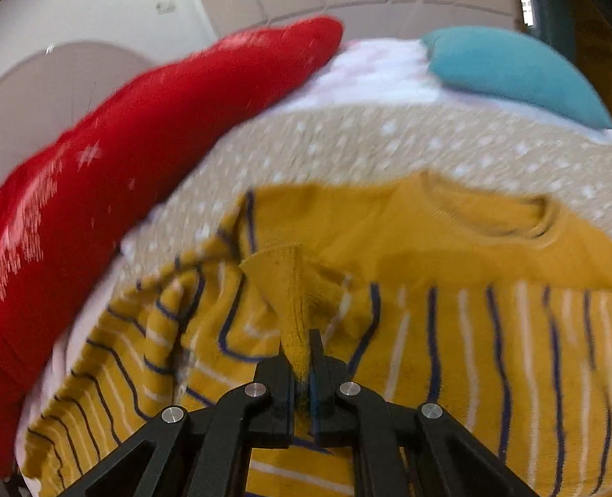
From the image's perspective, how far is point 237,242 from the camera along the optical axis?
0.696 ft

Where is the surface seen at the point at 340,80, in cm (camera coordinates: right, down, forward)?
(9.0, -42.7, 57.0)

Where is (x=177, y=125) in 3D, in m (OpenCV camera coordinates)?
(-0.184, -0.183, 0.326)

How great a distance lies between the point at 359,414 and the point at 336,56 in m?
1.01

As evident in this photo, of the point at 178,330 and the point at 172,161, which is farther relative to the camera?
the point at 172,161

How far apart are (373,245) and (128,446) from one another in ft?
0.60

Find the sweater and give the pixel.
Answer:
[451,315]

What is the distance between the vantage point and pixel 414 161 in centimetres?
25.9

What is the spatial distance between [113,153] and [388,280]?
0.35 m

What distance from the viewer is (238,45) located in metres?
0.47

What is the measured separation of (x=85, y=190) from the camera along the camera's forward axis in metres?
0.24

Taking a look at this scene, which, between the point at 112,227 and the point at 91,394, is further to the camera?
the point at 112,227

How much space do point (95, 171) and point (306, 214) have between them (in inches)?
10.75

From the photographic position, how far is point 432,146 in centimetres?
26.5

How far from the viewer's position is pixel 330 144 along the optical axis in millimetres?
309

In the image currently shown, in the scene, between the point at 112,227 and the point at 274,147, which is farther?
the point at 274,147

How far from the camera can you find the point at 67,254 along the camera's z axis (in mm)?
223

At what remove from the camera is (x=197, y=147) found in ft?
1.20
